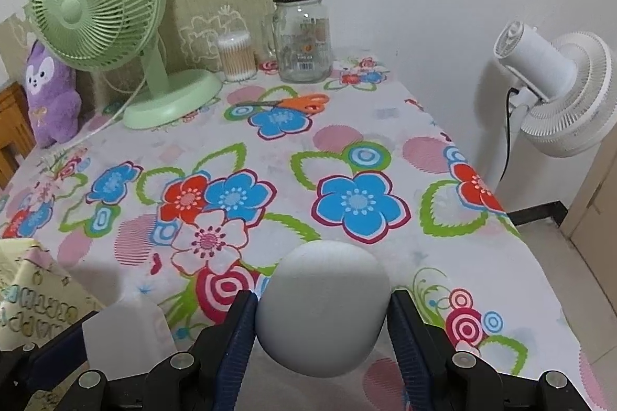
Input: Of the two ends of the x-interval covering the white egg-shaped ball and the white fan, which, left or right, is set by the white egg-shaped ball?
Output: left
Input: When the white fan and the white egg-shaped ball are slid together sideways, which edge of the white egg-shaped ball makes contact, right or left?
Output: right
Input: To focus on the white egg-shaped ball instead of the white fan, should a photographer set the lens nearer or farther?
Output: nearer
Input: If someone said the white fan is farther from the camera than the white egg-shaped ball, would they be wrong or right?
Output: right
